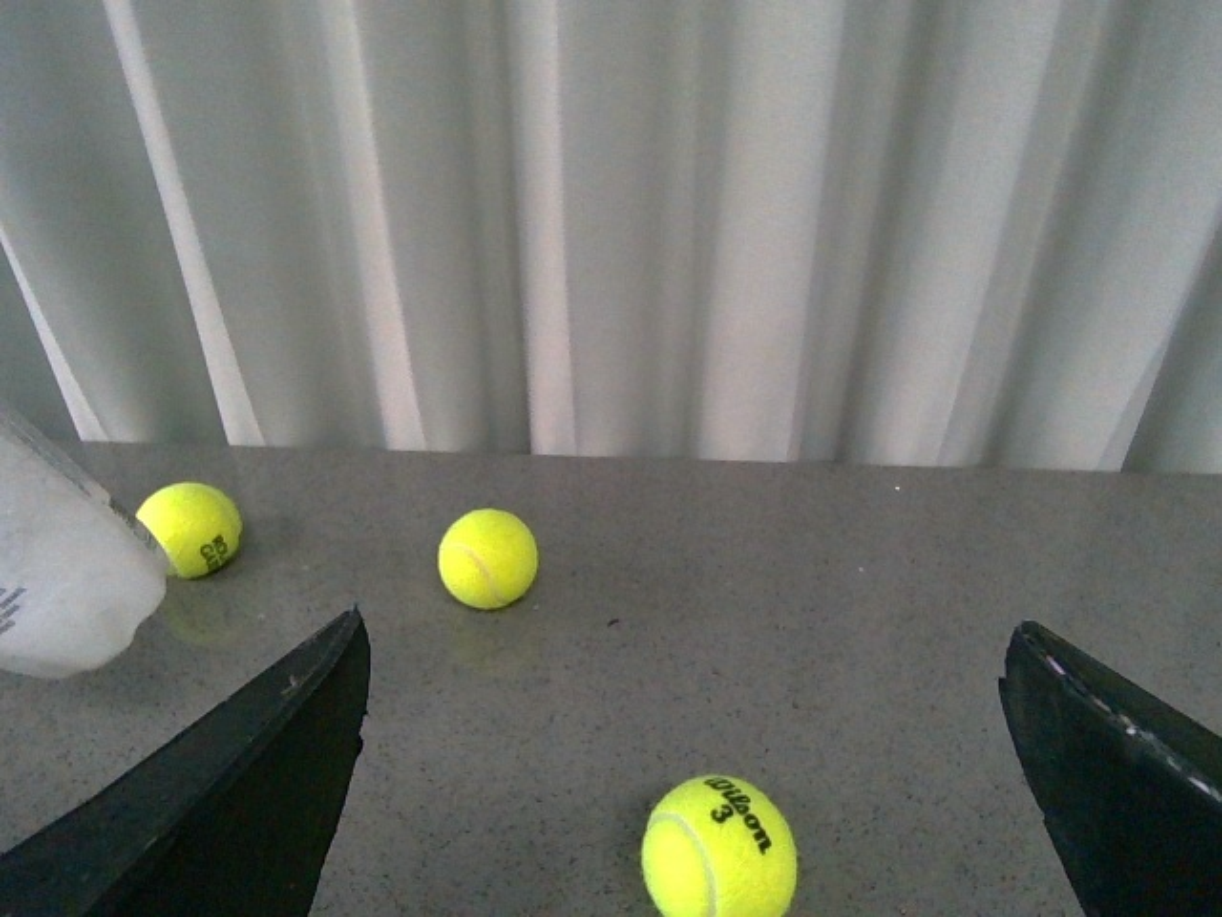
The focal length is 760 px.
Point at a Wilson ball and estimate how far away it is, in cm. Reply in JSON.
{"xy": [718, 847], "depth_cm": 31.6}
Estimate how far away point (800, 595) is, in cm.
55.7
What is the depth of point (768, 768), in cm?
42.2
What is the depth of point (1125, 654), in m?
0.506
